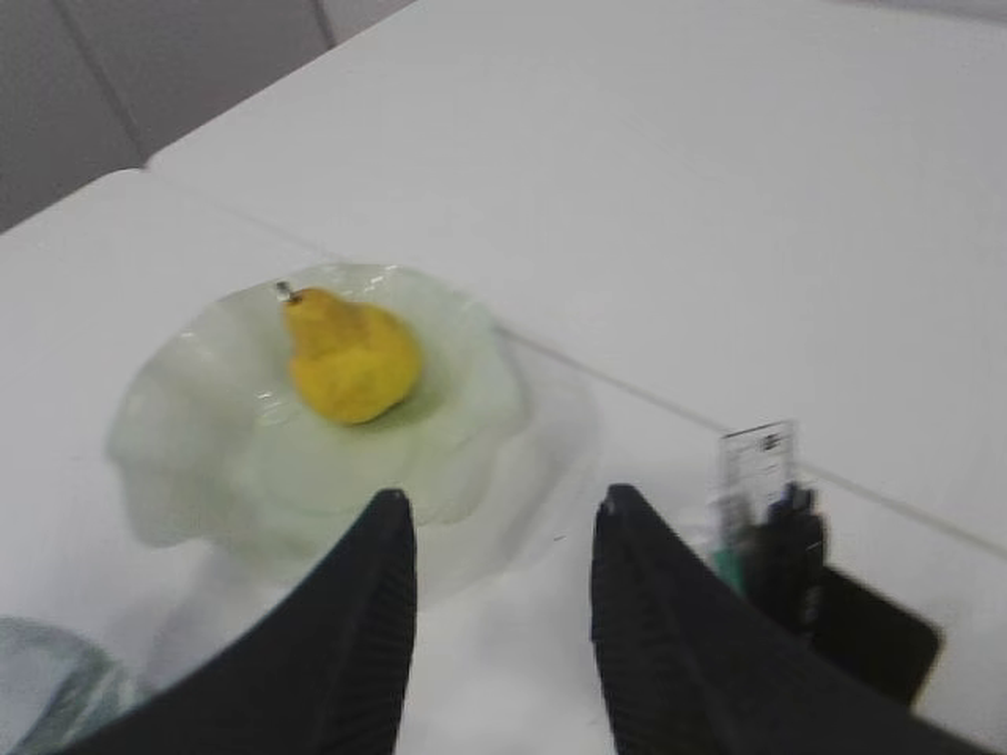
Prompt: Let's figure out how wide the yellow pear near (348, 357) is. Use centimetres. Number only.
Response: 7.2

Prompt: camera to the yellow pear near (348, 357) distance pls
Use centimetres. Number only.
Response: 42.3

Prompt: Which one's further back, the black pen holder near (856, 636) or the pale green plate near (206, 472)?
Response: pale green plate

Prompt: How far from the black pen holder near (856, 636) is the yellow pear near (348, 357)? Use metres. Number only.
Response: 0.280

